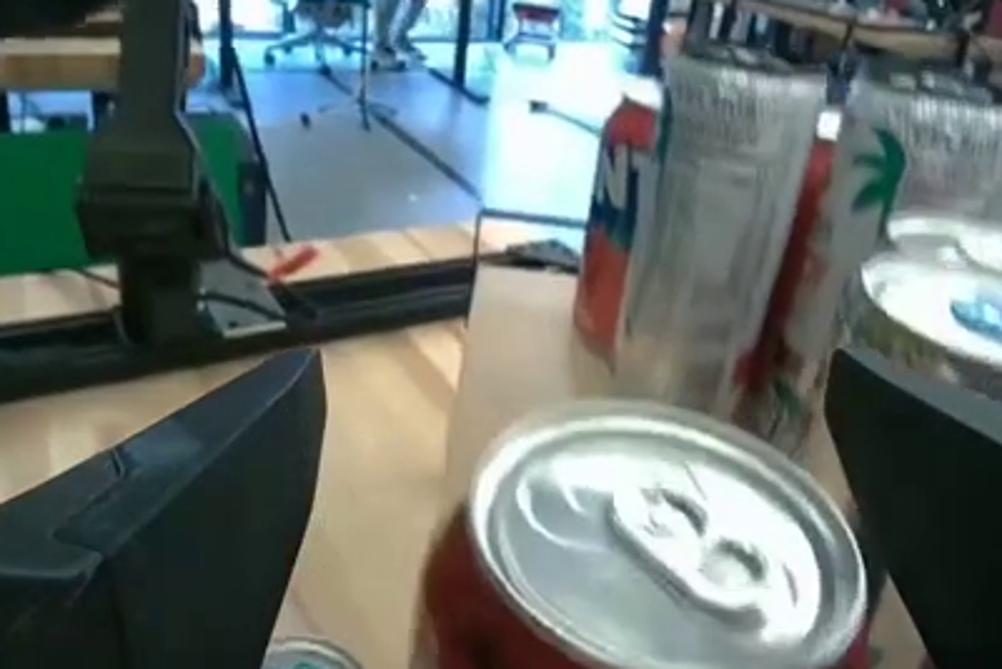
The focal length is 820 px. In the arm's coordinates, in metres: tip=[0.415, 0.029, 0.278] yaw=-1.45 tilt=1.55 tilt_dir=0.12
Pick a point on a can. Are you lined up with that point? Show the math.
Can: pixel (665, 534)
Spot straight below the gripper: (583, 512)
Offset right in the image ≈ 0.011 m
Offset up in the image ≈ -0.003 m
Image right, in the arm's axes = (cos(yaw), sin(yaw)) = (cos(-1.45), sin(-1.45)) = (0.121, -0.993)
Image up, in the arm's axes = (-sin(yaw), cos(yaw)) = (0.993, 0.121)
Move = offset right * image right + offset up * image up = 0.011 * (0.121, -0.993) + (-0.003) * (0.993, 0.121) = (-0.002, -0.011) m
New position = tip + move = (0.415, 0.029) + (-0.002, -0.011) = (0.413, 0.018) m
Distance to move = sqrt((-0.002)^2 + (-0.011)^2) = 0.011 m
Lined up (within 0.02 m)? 0.011 < 0.02, so yes
